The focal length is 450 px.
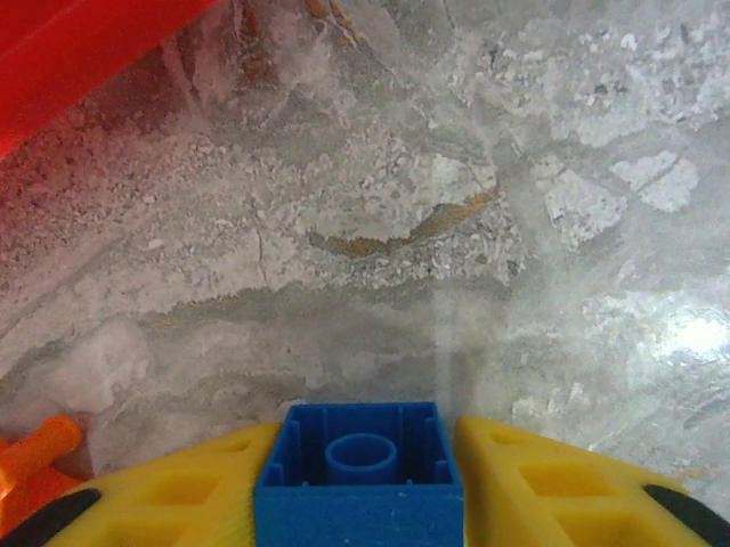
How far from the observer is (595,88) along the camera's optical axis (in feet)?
0.287

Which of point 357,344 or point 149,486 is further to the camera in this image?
point 357,344

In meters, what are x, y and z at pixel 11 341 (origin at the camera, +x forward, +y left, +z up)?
(0.097, 0.078, -0.015)

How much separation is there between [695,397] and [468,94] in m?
0.080

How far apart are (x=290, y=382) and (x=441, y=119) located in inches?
2.50

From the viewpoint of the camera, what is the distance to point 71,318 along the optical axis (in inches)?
3.78

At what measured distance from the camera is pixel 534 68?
0.087 meters

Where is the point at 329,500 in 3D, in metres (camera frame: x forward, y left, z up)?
(0.065, 0.006, -0.033)

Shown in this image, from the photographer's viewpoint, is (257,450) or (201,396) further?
(201,396)

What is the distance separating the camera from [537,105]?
8.8 centimetres

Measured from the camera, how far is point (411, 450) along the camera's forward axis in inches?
3.45

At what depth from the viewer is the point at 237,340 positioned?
96 millimetres

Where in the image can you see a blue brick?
[359, 501]

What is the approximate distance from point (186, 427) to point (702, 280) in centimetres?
11.5

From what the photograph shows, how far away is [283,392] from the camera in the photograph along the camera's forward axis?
97 mm

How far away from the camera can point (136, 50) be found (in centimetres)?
6.3

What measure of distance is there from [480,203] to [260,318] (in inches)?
2.04

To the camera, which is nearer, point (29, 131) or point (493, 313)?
point (29, 131)
